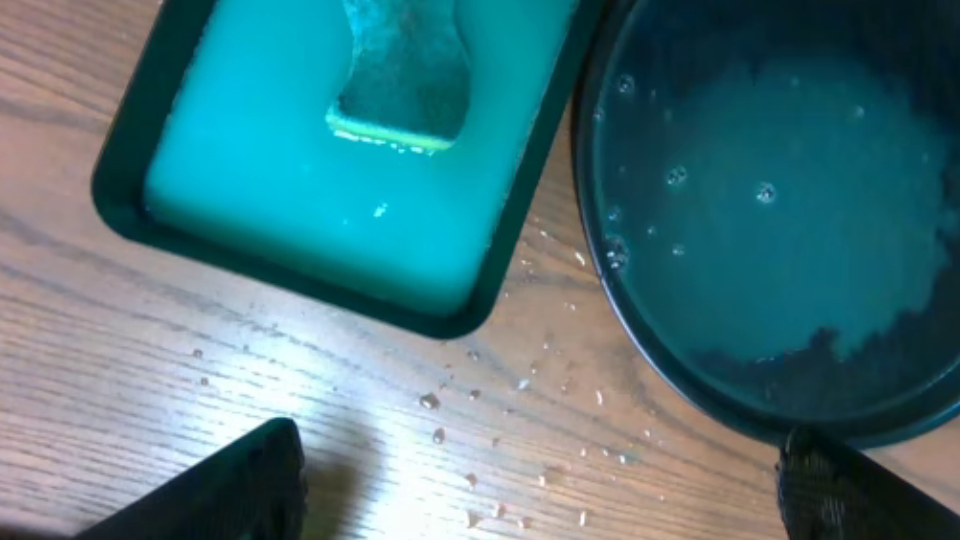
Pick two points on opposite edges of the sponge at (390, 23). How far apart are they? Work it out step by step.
True size ≈ 5.4 cm
Edge pixels: (349, 21), (458, 27)
Apparent size = √((458 − 349)² + (27 − 21)²) = 109 px
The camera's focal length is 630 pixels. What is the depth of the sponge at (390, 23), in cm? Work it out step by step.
Depth = focal length × true size ÷ apparent size = 630 × 5.4 ÷ 109 = 31.2 cm
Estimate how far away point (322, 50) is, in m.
0.321
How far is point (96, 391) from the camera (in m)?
0.306
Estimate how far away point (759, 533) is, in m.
0.395
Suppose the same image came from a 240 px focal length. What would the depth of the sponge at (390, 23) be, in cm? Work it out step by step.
Depth = focal length × true size ÷ apparent size = 240 × 5.4 ÷ 109 = 11.9 cm
